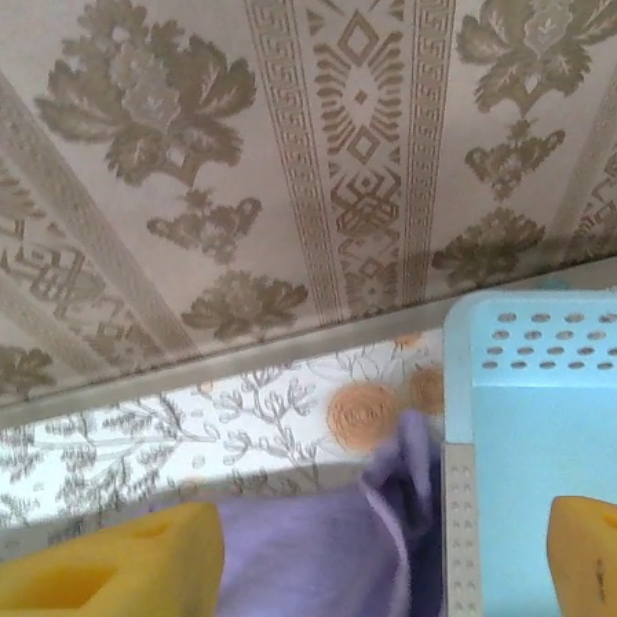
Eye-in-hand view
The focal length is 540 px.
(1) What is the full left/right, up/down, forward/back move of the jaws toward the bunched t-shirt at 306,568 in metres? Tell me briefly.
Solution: Roughly 0.034m to the left, 0.140m down and 0.109m forward.
